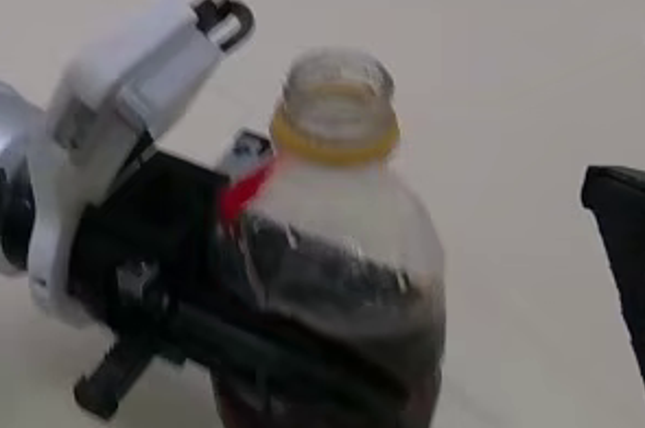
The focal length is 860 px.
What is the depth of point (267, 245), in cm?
24.1
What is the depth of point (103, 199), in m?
0.270
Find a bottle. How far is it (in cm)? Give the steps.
Location: (324, 243)
Edges: (220, 278), (443, 274)
Size in the image = sqrt((443 - 220)^2 + (278 - 274)^2) = 223 px
Real size: about 6.5 cm
Distance = focal length * real size / size in the image = 860 * 6.5 / 223 = 25.1 cm
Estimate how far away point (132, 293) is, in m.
0.261
